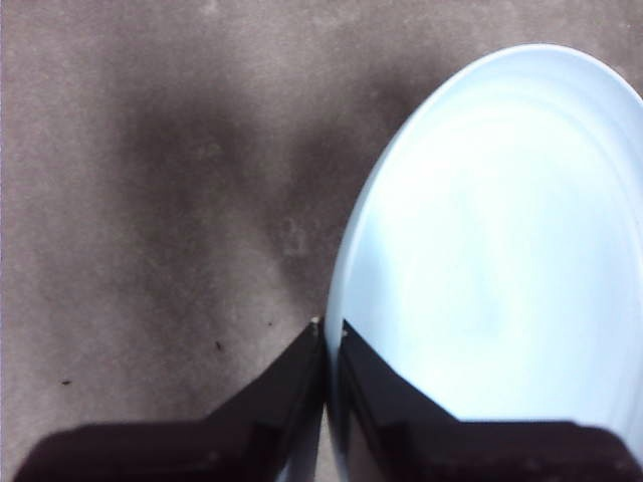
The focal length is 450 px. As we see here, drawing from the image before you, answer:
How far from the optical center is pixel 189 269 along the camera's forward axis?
248mm

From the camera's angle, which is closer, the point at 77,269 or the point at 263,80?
the point at 77,269

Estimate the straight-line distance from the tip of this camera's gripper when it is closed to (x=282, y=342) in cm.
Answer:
12.4

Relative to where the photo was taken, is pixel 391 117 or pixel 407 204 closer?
pixel 407 204

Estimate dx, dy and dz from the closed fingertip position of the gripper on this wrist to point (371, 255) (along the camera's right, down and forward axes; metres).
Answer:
(0.014, -0.022, 0.021)

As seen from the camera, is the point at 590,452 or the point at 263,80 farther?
the point at 263,80

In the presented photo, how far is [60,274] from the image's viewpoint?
236mm

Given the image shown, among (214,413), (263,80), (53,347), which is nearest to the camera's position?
(214,413)

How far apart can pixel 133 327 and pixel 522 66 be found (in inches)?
8.46

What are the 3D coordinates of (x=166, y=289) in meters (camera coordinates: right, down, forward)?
(-0.087, 0.026, 0.244)

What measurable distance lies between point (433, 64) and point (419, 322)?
7.90 inches

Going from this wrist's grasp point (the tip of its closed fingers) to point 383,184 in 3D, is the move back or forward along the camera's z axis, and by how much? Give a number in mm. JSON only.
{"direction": "forward", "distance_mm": 22}

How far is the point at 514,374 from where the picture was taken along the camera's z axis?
190 millimetres

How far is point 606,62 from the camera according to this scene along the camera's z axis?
0.330 m

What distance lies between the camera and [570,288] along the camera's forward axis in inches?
8.01

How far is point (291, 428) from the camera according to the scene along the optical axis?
0.081 metres

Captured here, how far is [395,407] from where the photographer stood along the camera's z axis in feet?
0.273

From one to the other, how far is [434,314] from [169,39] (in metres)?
0.222

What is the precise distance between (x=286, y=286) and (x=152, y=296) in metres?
0.071

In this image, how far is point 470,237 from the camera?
0.179 m

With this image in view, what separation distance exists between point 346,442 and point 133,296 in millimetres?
174

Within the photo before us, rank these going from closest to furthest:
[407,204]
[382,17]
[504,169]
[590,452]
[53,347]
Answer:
[590,452] → [407,204] → [504,169] → [53,347] → [382,17]

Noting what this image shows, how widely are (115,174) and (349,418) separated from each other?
208 mm

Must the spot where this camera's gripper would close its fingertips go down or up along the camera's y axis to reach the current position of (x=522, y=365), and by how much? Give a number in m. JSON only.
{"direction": "down", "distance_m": 0.025}

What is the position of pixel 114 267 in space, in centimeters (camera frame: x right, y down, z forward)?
(-11.3, 1.4, 24.1)

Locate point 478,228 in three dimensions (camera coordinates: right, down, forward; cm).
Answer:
(5.9, -0.5, 18.1)

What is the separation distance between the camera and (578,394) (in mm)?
202
